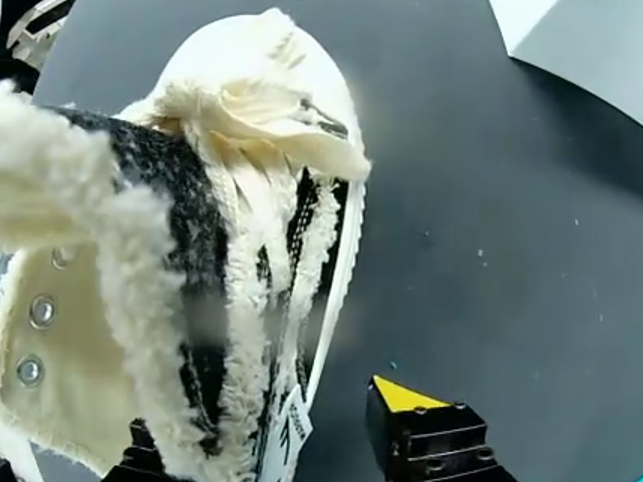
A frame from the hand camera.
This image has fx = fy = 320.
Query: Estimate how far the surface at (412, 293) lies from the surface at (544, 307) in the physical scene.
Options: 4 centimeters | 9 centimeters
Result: 9 centimeters
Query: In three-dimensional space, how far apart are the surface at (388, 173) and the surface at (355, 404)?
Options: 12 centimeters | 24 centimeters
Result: 12 centimeters
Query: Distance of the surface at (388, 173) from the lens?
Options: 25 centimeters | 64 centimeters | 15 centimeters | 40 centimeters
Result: 15 centimeters
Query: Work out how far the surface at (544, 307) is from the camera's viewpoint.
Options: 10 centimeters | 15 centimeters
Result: 15 centimeters
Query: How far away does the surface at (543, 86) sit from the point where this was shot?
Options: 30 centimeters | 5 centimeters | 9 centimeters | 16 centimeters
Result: 16 centimeters
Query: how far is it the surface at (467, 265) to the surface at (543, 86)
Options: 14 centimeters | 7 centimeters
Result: 14 centimeters
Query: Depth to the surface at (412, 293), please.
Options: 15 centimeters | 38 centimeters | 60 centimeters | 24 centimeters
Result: 15 centimeters
